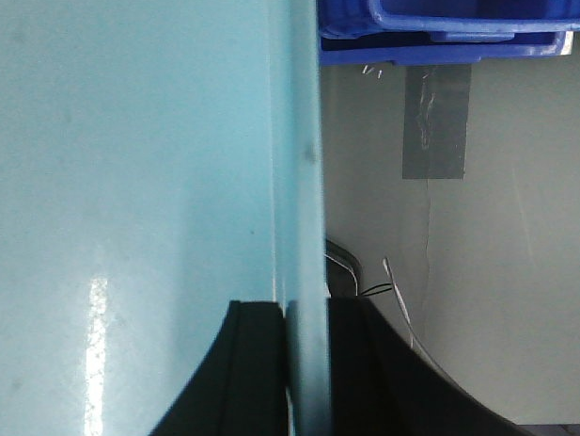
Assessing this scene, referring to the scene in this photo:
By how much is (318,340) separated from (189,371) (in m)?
0.100

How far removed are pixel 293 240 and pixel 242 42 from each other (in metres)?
0.092

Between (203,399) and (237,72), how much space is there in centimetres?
12.6

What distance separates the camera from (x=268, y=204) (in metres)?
0.181

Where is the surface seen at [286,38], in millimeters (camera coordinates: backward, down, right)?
(-152, -59, -1)

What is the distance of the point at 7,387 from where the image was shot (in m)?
0.171

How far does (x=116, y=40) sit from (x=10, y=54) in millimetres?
38

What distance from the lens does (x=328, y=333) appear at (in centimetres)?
9.5

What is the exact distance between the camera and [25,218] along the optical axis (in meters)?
0.169

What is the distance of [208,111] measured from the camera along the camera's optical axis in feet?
0.560

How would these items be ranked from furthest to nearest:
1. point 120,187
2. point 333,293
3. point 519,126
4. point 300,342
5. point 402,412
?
point 333,293 > point 519,126 > point 120,187 > point 300,342 > point 402,412

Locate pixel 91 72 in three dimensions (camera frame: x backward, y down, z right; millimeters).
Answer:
(-166, -52, -71)

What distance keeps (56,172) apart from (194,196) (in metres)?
0.049

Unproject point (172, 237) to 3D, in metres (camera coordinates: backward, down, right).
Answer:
(-0.171, 0.007, -0.043)

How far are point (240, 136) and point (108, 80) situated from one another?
5.0cm

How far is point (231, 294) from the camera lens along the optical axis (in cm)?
17.8

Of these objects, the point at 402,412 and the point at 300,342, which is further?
the point at 300,342

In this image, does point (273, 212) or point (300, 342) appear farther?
point (273, 212)

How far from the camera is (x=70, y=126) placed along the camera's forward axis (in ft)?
0.547

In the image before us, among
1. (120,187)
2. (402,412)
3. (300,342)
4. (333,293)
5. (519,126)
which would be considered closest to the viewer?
(402,412)

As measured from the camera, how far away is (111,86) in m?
0.166

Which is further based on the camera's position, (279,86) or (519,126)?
(519,126)

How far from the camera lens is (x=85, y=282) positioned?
0.555 feet
